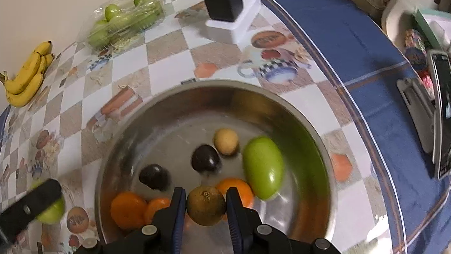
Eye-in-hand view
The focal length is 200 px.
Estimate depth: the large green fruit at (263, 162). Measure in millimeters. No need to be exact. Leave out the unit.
152
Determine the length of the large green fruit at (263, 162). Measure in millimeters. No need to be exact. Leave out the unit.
50
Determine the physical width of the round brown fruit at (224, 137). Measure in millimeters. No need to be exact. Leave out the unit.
23
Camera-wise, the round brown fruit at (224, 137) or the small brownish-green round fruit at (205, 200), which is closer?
small brownish-green round fruit
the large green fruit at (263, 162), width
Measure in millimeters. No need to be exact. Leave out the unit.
34
